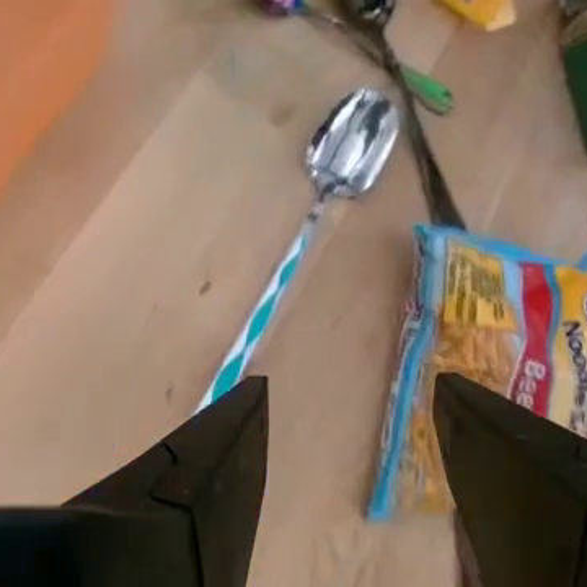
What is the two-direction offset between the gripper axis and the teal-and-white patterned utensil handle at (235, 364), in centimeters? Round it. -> Left by 4cm, down by 5cm
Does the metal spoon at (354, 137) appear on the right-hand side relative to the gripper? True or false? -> True
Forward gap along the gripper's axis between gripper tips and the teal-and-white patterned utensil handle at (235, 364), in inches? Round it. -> Approx. 4in
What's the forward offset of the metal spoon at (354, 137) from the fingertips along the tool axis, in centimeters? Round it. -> Approx. 17cm
